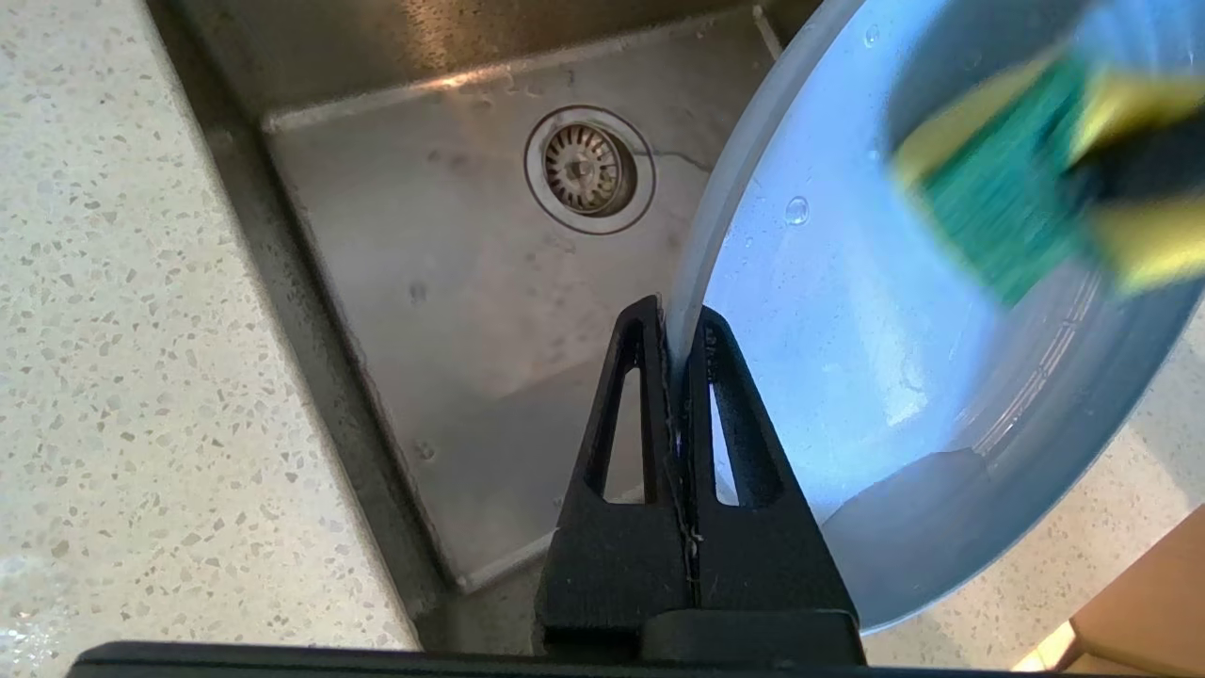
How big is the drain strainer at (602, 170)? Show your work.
Real span ≈ 11.7 cm
Edge pixels: (525, 170), (652, 170)
Apparent span = 652 - 525 = 127 px
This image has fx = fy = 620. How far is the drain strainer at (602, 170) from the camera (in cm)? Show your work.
Depth = focal length * real span / apparent span = 620 * 11.7 / 127 = 57.1 cm
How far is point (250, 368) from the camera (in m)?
0.233
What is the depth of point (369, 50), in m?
0.441
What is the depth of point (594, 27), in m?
0.542
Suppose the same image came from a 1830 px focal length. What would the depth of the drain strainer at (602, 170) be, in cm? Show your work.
Depth = focal length * real span / apparent span = 1830 * 11.7 / 127 = 168.6 cm
